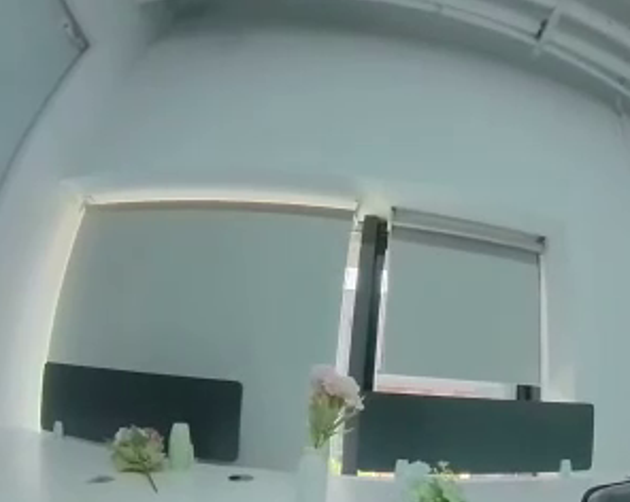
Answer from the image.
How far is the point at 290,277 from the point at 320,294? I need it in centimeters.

12.8

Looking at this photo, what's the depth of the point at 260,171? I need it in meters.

1.275

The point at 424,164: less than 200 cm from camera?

Yes.

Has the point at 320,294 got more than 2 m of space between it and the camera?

No.

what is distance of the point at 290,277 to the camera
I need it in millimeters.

1221

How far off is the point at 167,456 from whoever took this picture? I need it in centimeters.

75.8

